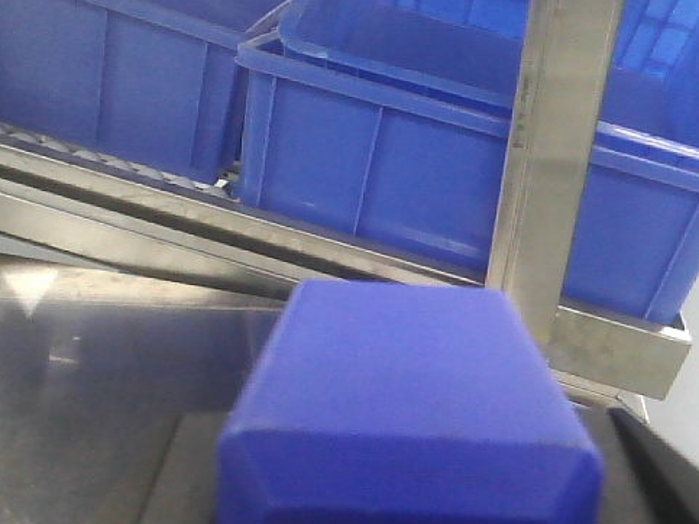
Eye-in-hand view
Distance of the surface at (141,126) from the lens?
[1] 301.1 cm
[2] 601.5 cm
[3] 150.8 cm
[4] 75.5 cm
4

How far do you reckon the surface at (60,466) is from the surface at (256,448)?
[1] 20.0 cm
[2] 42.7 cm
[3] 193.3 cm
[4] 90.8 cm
2

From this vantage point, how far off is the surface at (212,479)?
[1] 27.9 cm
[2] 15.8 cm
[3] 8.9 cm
3

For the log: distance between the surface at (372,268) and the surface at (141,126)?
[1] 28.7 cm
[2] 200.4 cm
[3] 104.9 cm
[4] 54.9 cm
1

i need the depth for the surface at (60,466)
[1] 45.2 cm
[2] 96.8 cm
1

